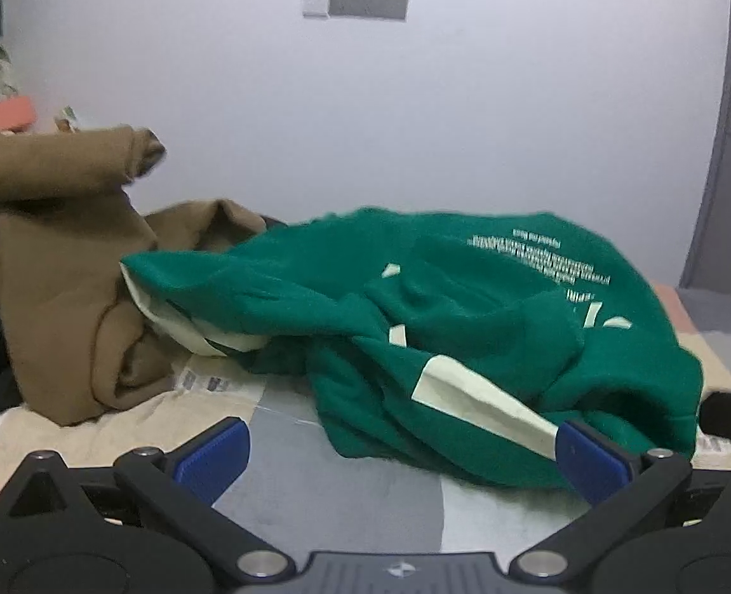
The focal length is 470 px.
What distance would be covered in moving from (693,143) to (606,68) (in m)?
0.47

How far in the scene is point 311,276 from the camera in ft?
1.64

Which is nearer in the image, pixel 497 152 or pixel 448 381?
pixel 448 381

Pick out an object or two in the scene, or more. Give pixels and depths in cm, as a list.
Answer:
- crumpled green sweatshirt (469, 326): 37.3 cm
- bed (342, 504): 32.7 cm

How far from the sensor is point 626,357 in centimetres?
36.3

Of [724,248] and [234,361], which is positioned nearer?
[234,361]

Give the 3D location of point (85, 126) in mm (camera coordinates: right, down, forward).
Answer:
(-1162, -706, 1625)

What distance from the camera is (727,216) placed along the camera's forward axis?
1.37 meters

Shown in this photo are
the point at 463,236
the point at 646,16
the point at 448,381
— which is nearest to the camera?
the point at 448,381

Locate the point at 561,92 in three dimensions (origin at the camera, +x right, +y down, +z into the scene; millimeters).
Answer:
(671, -729, 1466)

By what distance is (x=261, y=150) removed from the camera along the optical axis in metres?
1.65

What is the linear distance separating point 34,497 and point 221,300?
1.081 ft

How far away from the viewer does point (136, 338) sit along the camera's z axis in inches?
16.45

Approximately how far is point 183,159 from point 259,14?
603mm

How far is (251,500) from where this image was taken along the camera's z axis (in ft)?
1.05

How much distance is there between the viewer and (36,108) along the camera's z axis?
5.210 feet

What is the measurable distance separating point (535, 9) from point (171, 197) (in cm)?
150.9

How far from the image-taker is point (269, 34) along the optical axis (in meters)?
1.47
